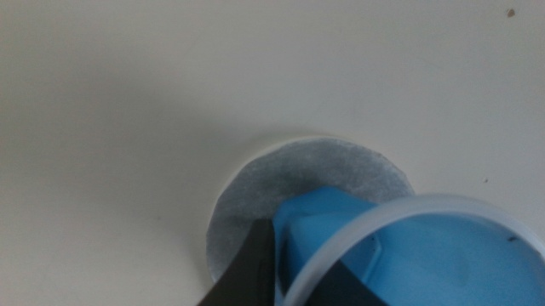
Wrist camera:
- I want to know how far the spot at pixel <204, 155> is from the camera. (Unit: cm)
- 14.5 centimeters.
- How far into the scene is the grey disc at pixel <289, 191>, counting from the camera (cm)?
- 14.6 centimeters.
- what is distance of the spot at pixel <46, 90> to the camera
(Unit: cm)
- 13.5 centimeters.
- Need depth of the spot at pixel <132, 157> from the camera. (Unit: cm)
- 14.2 centimeters.
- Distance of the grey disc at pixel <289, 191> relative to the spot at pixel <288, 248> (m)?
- 0.036 meters.
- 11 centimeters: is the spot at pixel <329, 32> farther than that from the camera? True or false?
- True.
